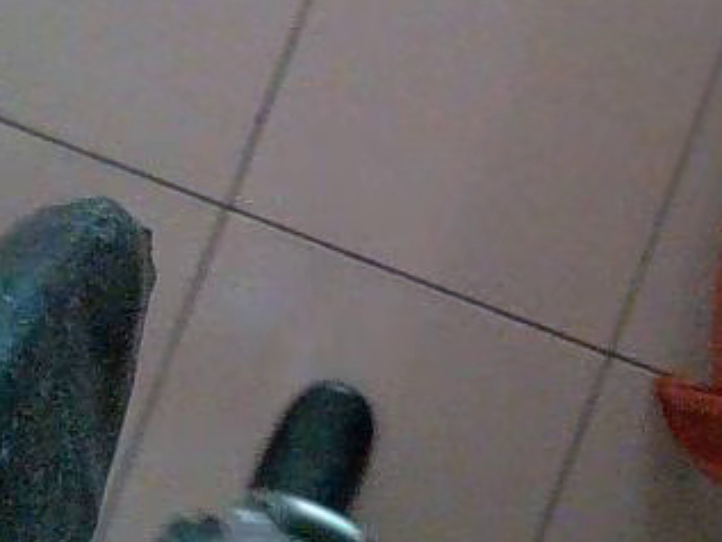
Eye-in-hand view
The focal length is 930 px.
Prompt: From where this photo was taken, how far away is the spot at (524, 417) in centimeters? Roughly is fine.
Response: approx. 67 cm

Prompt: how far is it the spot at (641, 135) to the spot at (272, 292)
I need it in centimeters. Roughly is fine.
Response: approx. 29 cm

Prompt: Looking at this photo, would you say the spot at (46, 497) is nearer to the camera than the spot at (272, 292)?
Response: yep

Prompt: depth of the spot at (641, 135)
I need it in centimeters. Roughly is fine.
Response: approx. 66 cm

